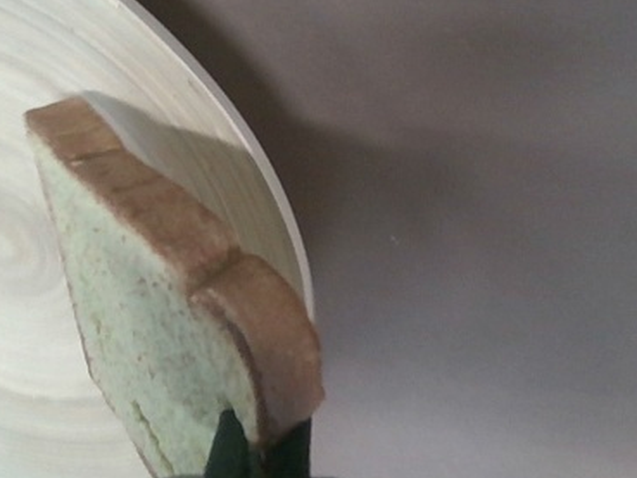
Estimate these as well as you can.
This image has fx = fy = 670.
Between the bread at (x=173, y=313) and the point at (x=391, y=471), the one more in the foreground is the bread at (x=173, y=313).
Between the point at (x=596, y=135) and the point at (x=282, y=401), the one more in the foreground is the point at (x=282, y=401).
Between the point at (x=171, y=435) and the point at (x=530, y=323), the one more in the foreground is the point at (x=171, y=435).
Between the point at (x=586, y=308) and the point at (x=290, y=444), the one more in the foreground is the point at (x=290, y=444).
